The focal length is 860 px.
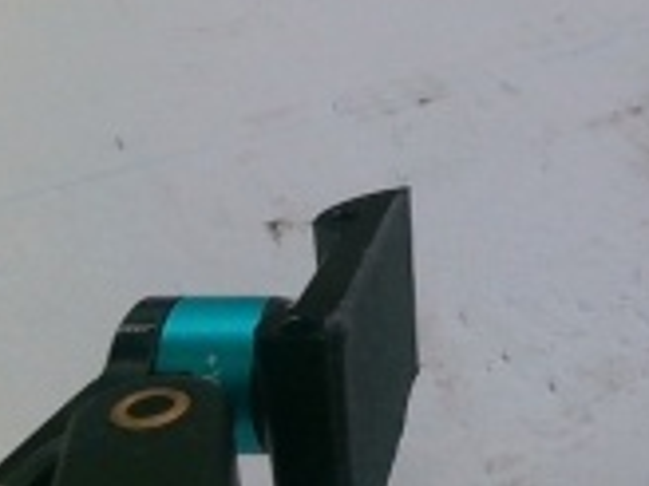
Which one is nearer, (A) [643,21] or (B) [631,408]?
(B) [631,408]

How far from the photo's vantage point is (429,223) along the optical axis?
0.250 meters

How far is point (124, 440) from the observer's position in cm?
7.2

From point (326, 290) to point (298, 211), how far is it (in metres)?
0.167

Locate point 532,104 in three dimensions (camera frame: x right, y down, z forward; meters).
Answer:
(0.071, -0.048, 0.291)

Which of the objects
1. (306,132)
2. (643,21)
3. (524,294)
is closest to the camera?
(524,294)

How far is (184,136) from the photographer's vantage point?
0.277 metres

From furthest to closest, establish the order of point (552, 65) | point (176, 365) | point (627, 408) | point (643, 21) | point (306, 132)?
1. point (643, 21)
2. point (552, 65)
3. point (306, 132)
4. point (627, 408)
5. point (176, 365)

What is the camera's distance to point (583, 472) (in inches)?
7.51

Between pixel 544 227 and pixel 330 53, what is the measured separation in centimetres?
10.7

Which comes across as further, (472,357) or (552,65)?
(552,65)

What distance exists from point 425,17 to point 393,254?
0.242 meters

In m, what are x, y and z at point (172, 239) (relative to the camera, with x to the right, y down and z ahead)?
(-0.039, -0.001, 0.246)

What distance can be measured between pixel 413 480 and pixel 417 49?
174mm

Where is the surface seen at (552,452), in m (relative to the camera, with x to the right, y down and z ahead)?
(0.053, 0.049, 0.195)

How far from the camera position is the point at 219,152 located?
272mm

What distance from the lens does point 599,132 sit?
0.280 metres

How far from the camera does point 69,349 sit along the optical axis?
0.724ft

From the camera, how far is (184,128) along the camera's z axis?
0.280 metres

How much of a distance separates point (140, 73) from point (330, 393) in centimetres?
23.7

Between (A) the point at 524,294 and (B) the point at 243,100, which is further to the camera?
(B) the point at 243,100

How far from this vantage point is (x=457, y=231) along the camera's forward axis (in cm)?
24.7
